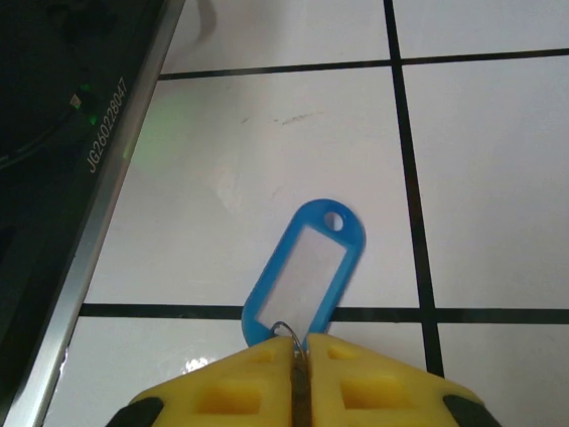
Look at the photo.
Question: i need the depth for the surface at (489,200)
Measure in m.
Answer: approximately 0.118 metres

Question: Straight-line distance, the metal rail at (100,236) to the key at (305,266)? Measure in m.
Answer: approximately 0.069 metres

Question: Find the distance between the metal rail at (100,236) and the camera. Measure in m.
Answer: approximately 0.131 metres

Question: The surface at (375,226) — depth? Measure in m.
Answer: approximately 0.119 metres

